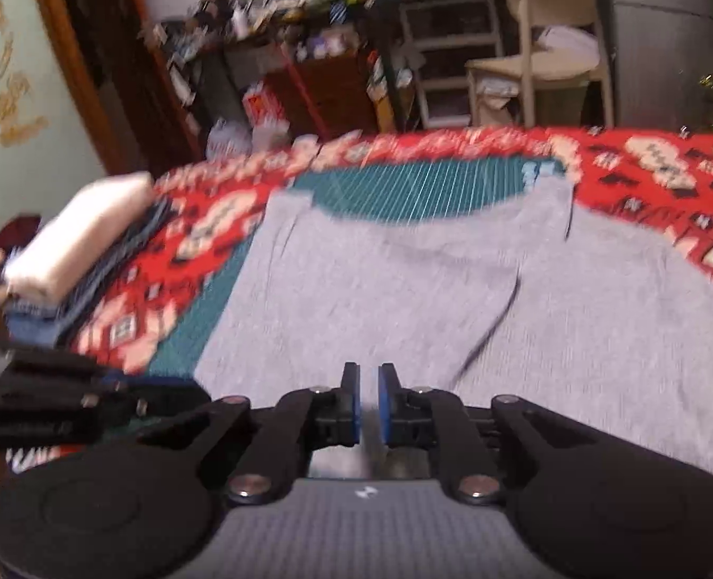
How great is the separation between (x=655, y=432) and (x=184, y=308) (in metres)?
0.34

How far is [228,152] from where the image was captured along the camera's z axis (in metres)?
2.04

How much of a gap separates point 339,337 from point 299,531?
178 millimetres

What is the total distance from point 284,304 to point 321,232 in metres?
0.08

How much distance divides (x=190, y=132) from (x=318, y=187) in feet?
6.20

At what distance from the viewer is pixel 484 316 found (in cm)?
20.5

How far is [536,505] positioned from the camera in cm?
4.7

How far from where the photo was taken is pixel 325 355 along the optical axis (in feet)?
0.70

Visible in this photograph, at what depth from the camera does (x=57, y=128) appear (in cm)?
125.1

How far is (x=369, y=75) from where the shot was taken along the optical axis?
163.8 cm

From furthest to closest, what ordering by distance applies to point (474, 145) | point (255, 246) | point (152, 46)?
point (152, 46)
point (474, 145)
point (255, 246)

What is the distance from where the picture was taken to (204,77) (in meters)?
2.14

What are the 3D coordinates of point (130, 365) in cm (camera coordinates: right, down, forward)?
(-18.2, 6.3, 27.3)

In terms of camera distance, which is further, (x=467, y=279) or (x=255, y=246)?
(x=255, y=246)

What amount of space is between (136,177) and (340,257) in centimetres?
34.3

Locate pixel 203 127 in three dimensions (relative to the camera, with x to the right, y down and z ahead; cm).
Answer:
(-88.7, -93.1, 199.9)

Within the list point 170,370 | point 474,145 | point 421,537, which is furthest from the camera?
point 474,145

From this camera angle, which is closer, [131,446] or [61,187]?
[131,446]

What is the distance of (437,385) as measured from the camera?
18.3 cm

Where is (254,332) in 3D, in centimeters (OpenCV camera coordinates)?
(-6.4, 2.7, 23.9)

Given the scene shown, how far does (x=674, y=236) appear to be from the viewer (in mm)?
222

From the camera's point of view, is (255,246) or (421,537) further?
(255,246)

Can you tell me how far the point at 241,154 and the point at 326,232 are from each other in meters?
2.00
